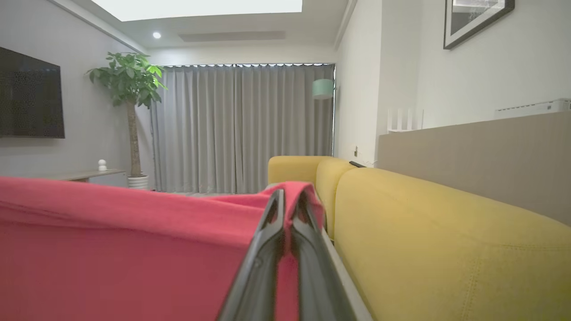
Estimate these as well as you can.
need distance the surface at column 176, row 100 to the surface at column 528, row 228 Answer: 410 centimeters
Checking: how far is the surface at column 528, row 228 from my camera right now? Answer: 35 centimeters
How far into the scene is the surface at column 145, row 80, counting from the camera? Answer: 278 centimeters
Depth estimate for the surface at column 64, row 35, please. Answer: 215 centimeters
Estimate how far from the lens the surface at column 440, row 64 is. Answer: 128 centimeters
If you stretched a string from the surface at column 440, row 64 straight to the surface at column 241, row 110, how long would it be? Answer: 281 centimeters
